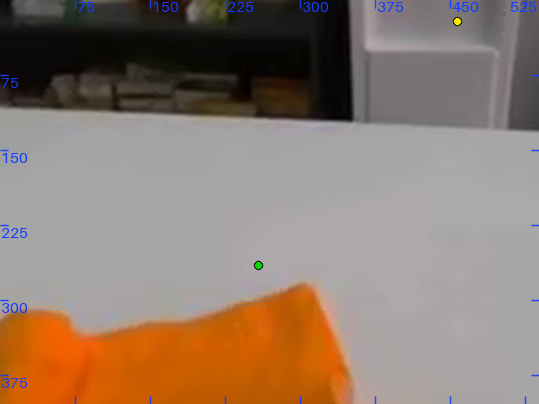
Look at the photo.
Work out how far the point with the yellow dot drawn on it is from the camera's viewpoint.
133.0 cm
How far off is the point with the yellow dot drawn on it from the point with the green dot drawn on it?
112.3 cm
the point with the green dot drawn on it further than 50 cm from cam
No
